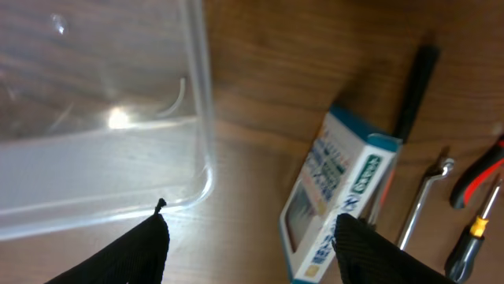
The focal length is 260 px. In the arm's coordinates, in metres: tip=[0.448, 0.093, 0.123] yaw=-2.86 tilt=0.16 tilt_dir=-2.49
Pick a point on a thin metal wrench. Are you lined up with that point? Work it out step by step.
Thin metal wrench: pixel (439, 170)
Spot straight below the gripper: (227, 125)
Gap right in the picture ≈ 0.213 m
Gap up in the picture ≈ -0.053 m
Picture right, in the arm's axes = (cos(yaw), sin(yaw)) = (cos(-2.86), sin(-2.86)) = (-0.961, -0.278)
Picture up, in the arm's axes = (-sin(yaw), cos(yaw)) = (0.278, -0.961)
Move = gap right · picture right + gap up · picture up = 0.213 · (-0.961, -0.278) + (-0.053) · (0.278, -0.961) = (-0.219, -0.008) m
New position = tip + move = (0.448, 0.093) + (-0.219, -0.008) = (0.229, 0.085) m
Length of the move = √((-0.219)² + (-0.008)²) = 0.219 m
Lined up (within 0.02 m)? 0.219 ≥ 0.02, so no
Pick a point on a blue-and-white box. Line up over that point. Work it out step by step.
Blue-and-white box: pixel (352, 151)
Spot straight below the gripper: (227, 125)
Gap right in the picture ≈ 0.077 m
Gap up in the picture ≈ 0.002 m
Picture right, in the arm's axes = (cos(yaw), sin(yaw)) = (cos(-2.86), sin(-2.86)) = (-0.961, -0.278)
Picture up, in the arm's axes = (-sin(yaw), cos(yaw)) = (0.278, -0.961)
Move = gap right · picture right + gap up · picture up = 0.077 · (-0.961, -0.278) + 0.002 · (0.278, -0.961) = (-0.073, -0.023) m
New position = tip + move = (0.448, 0.093) + (-0.073, -0.023) = (0.375, 0.070) m
Length of the move = √((-0.073)² + (-0.023)²) = 0.077 m
Lined up already (within 0.02 m)? 0.077 ≥ 0.02, so no
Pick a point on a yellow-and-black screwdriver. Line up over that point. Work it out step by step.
Yellow-and-black screwdriver: pixel (459, 263)
Spot straight below the gripper: (227, 125)
Gap right in the picture ≈ 0.277 m
Gap up in the picture ≈ -0.185 m
Picture right, in the arm's axes = (cos(yaw), sin(yaw)) = (cos(-2.86), sin(-2.86)) = (-0.961, -0.278)
Picture up, in the arm's axes = (-sin(yaw), cos(yaw)) = (0.278, -0.961)
Move = gap right · picture right + gap up · picture up = 0.277 · (-0.961, -0.278) + (-0.185) · (0.278, -0.961) = (-0.318, 0.101) m
New position = tip + move = (0.448, 0.093) + (-0.318, 0.101) = (0.130, 0.194) m
Length of the move = √((-0.318)² + 0.101²) = 0.334 m
Lined up already (within 0.02 m)? 0.334 ≥ 0.02, so no
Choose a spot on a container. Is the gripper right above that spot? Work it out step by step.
Container: pixel (107, 117)
Spot straight below the gripper: (227, 125)
Gap right in the picture ≈ -0.095 m
Gap up in the picture ≈ 0.011 m
Picture right, in the arm's axes = (cos(yaw), sin(yaw)) = (cos(-2.86), sin(-2.86)) = (-0.961, -0.278)
Picture up, in the arm's axes = (-sin(yaw), cos(yaw)) = (0.278, -0.961)
Move = gap right · picture right + gap up · picture up = -0.095 · (-0.961, -0.278) + 0.011 · (0.278, -0.961) = (0.094, 0.016) m
New position = tip + move = (0.448, 0.093) + (0.094, 0.016) = (0.542, 0.109) m
Length of the move = √(0.094² + 0.016²) = 0.095 m
Lined up (within 0.02 m)? 0.095 ≥ 0.02, so no
